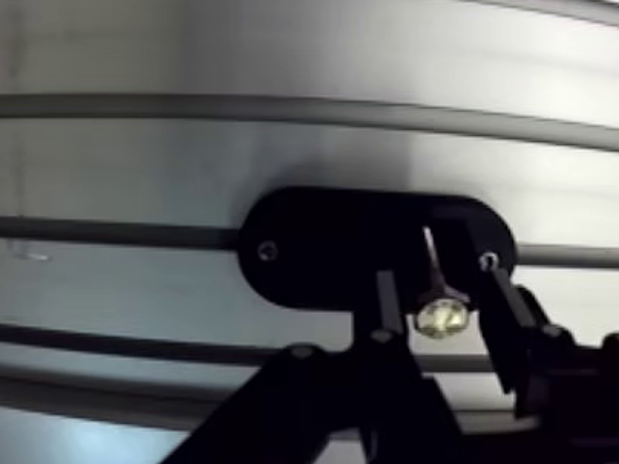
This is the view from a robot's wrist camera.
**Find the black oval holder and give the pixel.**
(319,244)

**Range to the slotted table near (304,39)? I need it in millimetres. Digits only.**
200

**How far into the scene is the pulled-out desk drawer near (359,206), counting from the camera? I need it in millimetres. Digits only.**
Can't see any pulled-out desk drawer

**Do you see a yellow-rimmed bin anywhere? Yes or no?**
No

